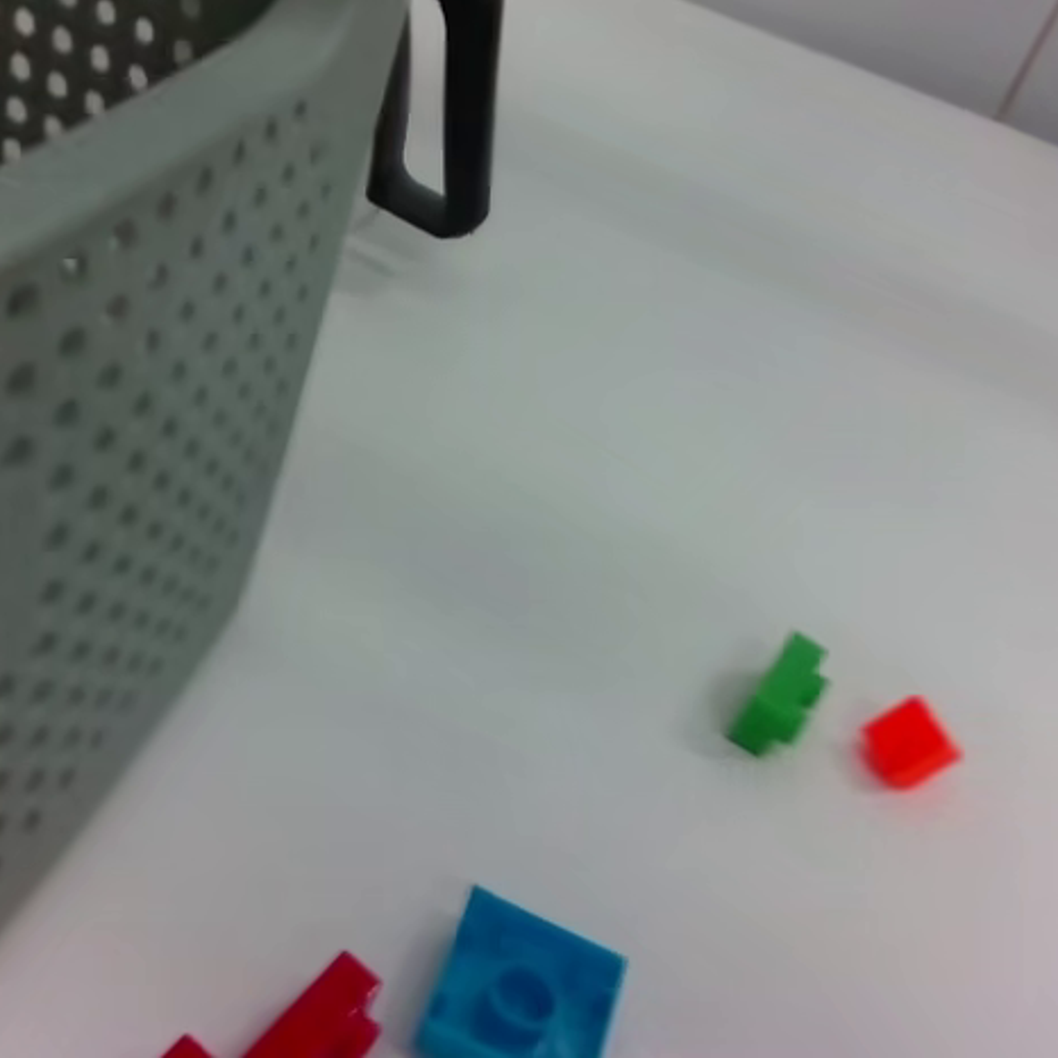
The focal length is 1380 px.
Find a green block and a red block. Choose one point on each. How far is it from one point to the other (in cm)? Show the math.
Green block: pixel (775, 716), depth ~ 31.9 cm
Red block: pixel (907, 745), depth ~ 32.6 cm
Gap across the image ~ 3.3 cm
Depth gap = 32.6 - 31.9 = 0.7 cm
Total distance = sqrt(gap across the image**2 + depth gap**2) = sqrt(3.3**2 + 0.7**2) = 3.4 cm
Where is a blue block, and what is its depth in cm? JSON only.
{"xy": [527, 988], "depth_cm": 25.4}
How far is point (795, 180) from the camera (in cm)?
59.2
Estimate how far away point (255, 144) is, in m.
0.190
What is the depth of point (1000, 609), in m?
0.393
